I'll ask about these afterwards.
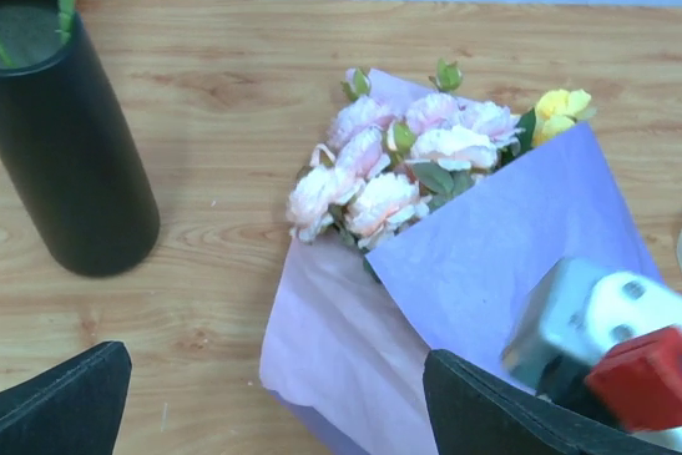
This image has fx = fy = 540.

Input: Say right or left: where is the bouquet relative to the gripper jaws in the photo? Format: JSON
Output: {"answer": "right"}
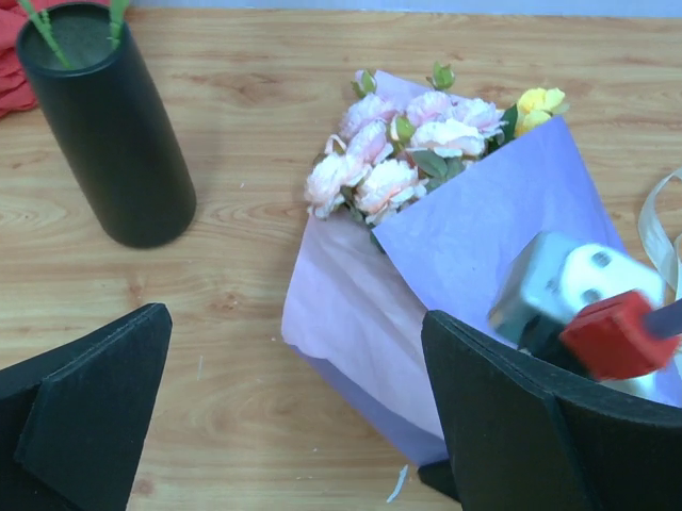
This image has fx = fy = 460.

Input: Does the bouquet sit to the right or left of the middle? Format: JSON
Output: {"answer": "right"}
